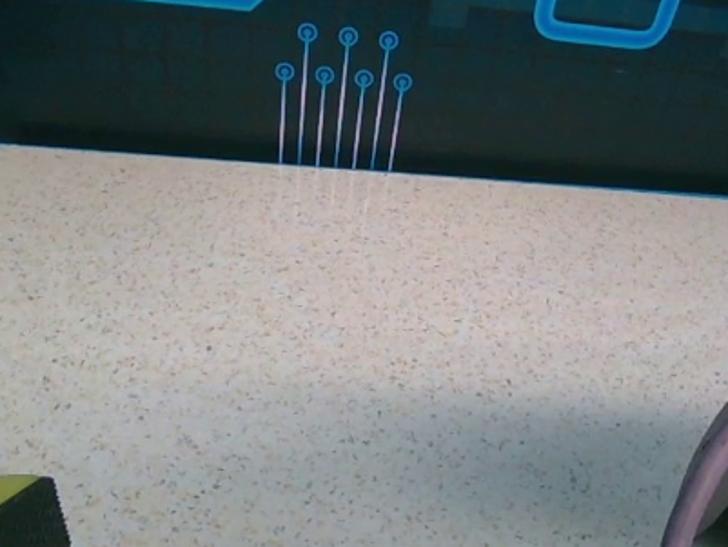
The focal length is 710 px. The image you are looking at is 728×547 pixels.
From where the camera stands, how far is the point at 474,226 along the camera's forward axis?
64.5 centimetres

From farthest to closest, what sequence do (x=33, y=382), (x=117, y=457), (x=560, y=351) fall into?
1. (x=560, y=351)
2. (x=33, y=382)
3. (x=117, y=457)

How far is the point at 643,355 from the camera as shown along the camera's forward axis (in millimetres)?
538

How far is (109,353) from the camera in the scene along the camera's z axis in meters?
0.485

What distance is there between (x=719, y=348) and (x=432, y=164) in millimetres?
325

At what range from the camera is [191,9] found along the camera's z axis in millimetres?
617

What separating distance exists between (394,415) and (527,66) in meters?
0.374

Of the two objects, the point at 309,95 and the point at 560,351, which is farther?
the point at 309,95

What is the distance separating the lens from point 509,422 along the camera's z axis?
474mm

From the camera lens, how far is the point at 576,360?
52.5 centimetres

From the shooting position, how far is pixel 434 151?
28.25 inches

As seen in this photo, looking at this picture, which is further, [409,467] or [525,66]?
[525,66]

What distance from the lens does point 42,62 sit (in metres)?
0.643

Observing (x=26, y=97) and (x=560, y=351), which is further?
(x=26, y=97)

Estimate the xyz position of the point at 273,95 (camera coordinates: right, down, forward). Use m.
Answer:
(-0.085, -0.169, 0.671)

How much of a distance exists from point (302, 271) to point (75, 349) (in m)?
0.177

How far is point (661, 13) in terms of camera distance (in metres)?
0.635

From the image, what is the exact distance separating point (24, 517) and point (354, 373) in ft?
1.340

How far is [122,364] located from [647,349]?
38.6 centimetres

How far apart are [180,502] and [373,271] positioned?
0.245 metres

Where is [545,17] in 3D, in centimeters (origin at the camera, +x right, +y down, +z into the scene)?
(16.6, -23.4, 63.3)

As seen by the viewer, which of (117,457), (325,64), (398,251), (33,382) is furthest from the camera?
(325,64)

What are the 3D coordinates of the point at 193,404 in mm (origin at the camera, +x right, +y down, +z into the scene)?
(-109, 83, 459)
